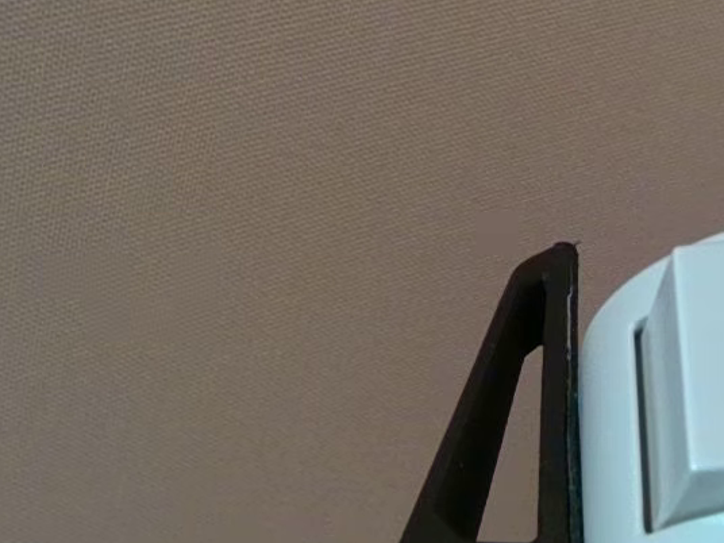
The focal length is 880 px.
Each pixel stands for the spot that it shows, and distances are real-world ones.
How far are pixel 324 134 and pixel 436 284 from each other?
6.7 cm

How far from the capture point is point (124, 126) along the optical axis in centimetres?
28.5

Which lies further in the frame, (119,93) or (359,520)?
(359,520)

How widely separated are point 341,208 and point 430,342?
62mm

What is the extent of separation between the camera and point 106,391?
1.037 feet

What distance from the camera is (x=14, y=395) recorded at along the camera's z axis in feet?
1.021

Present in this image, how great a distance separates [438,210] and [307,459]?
0.351 ft

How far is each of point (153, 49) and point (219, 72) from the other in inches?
0.73

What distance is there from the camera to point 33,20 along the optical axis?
270mm

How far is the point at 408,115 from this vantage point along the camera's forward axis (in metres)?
0.297

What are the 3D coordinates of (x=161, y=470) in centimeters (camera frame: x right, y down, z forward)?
(-6.9, 7.1, 33.2)

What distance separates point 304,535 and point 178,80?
17.7cm

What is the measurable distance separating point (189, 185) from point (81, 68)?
0.143 feet

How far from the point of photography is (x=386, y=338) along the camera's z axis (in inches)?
12.91

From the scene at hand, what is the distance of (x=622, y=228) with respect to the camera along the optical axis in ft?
1.075

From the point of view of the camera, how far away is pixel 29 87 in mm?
277

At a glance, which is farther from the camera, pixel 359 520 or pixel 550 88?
pixel 359 520

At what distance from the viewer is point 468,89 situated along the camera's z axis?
0.297 metres

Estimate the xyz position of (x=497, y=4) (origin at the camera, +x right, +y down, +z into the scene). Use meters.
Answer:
(0.044, -0.086, 0.289)

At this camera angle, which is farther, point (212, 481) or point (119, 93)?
point (212, 481)

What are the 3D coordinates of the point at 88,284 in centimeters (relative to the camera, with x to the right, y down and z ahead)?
(-8.2, 0.5, 30.1)
